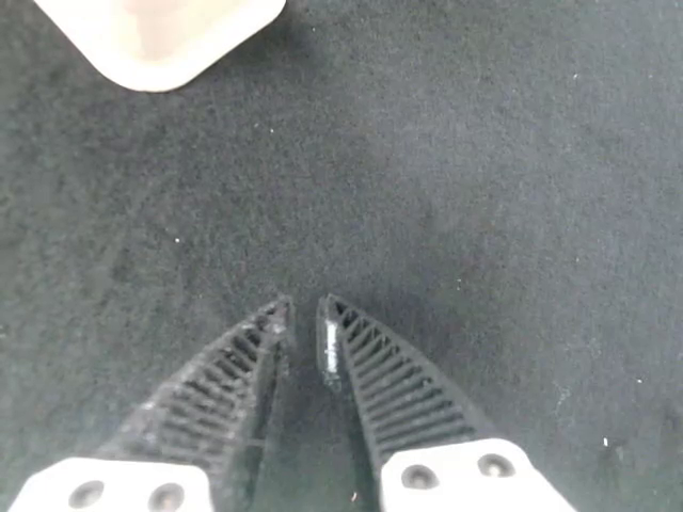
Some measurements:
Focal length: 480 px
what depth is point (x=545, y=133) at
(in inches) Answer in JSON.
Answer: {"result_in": 8.0}
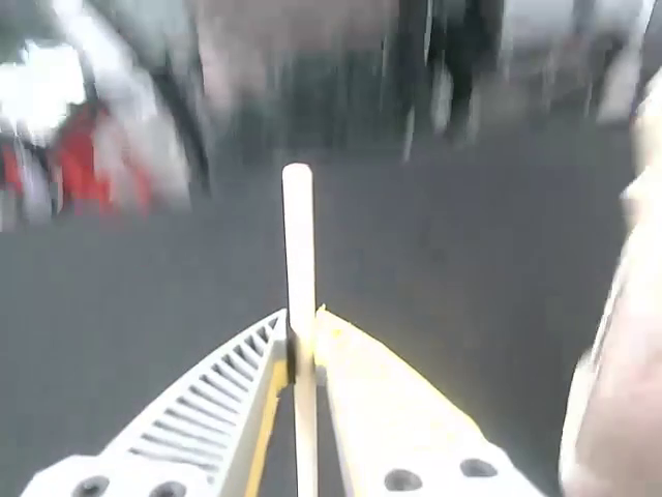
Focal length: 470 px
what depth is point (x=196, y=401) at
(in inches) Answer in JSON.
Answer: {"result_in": 3.6}
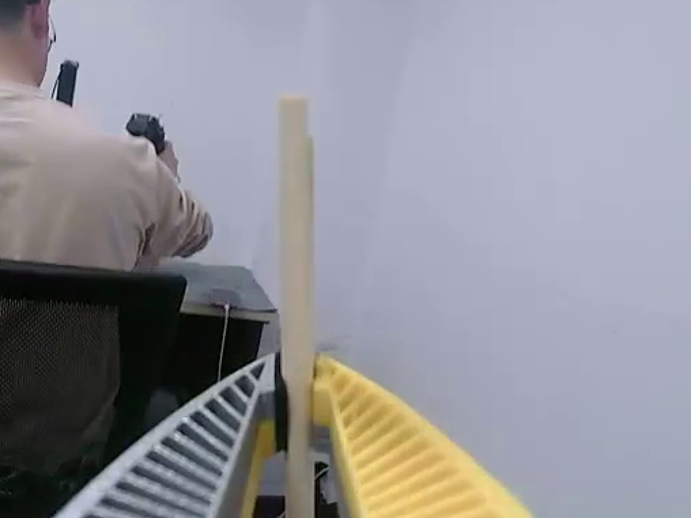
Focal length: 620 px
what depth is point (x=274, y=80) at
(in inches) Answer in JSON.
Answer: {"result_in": 72.9}
